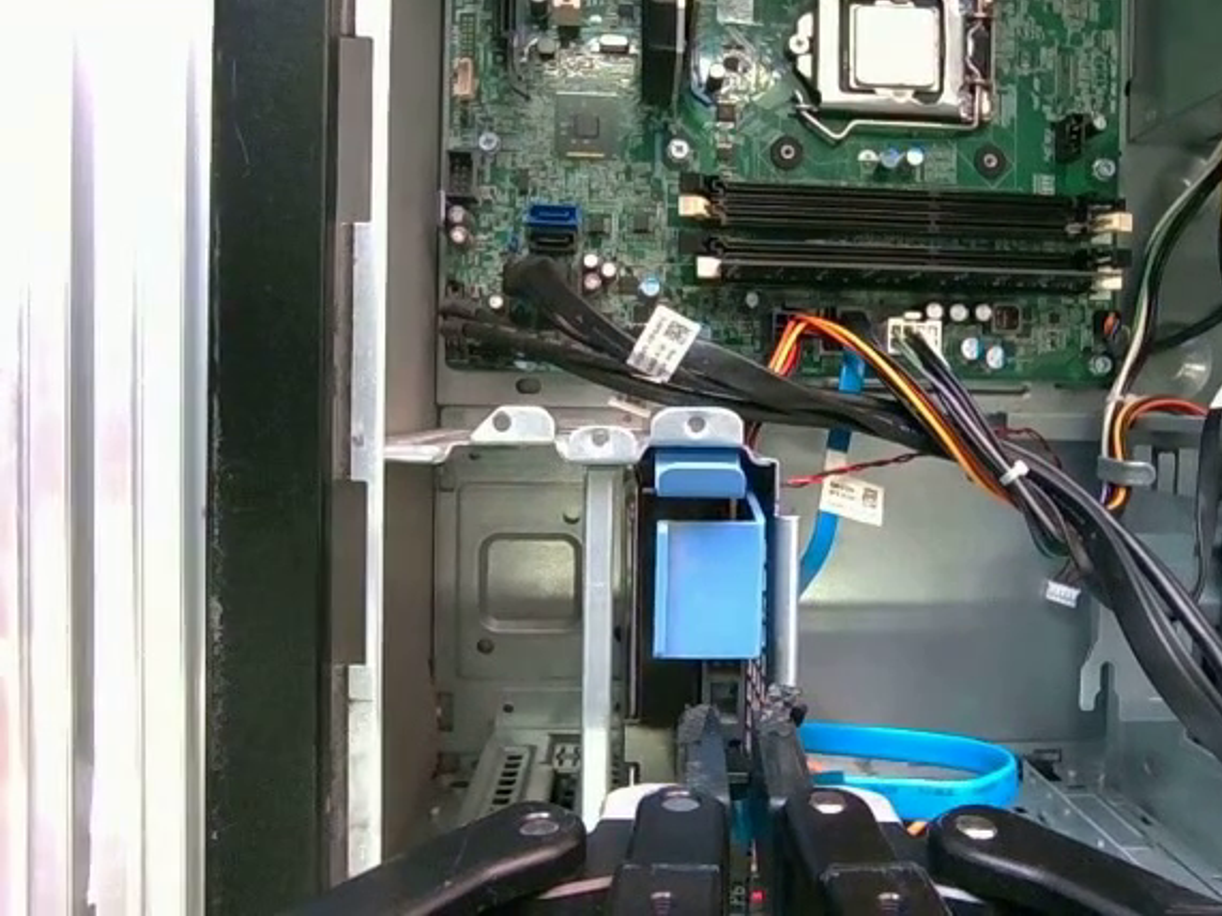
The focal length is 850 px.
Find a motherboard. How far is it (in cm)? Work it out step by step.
Position in the image: (750, 103)
Edge pixels: (448, 136), (1120, 136)
Apparent size = 1120 - 448 = 672 px
Real size ≈ 24.4 cm
Distance = focal length * real size / apparent size = 850 * 24.4 / 672 = 30.9 cm
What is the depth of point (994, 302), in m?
0.30
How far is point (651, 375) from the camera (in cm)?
23.8
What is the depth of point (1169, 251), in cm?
30.7
